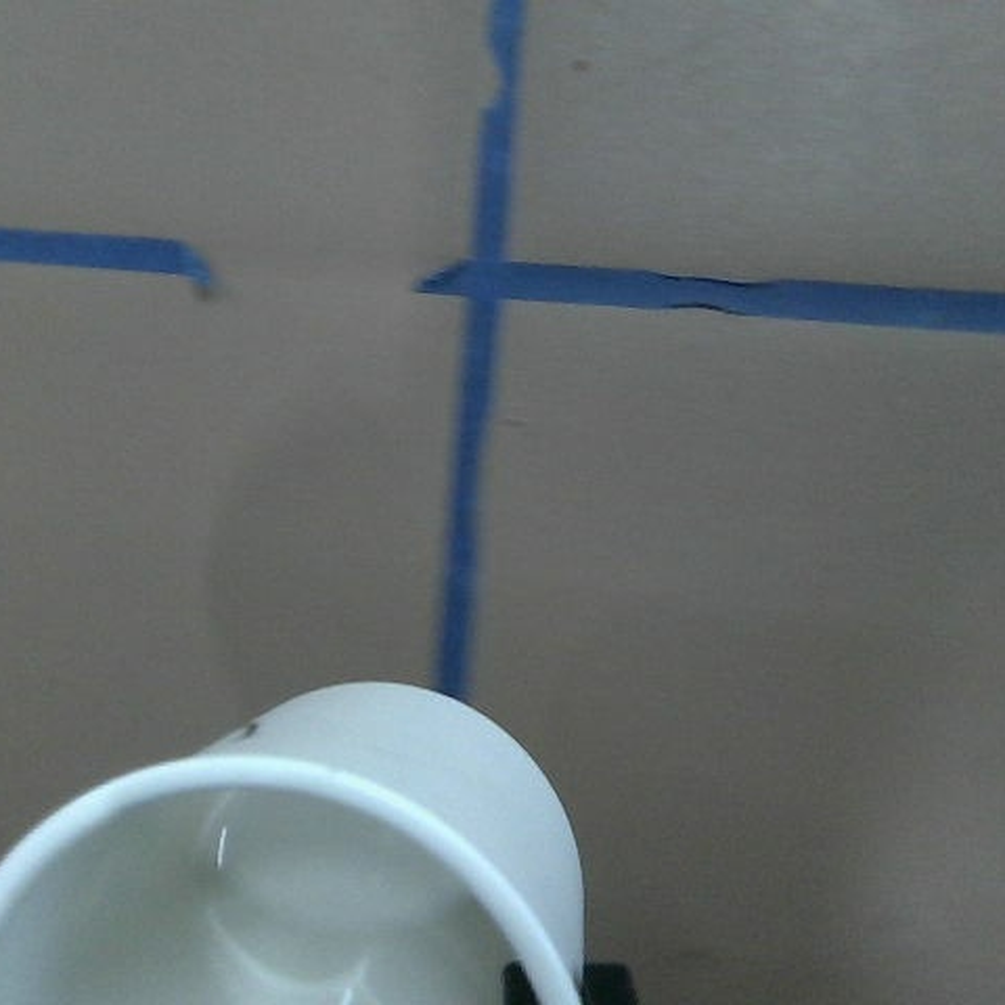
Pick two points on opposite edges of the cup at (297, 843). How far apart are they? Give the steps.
True span ≈ 10.6 cm
Edge pixels: (19, 843), (574, 843)
Apparent span = 574 − 19 = 555 px
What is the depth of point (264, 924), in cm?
20.4
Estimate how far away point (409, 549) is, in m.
0.266
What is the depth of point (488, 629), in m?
0.262
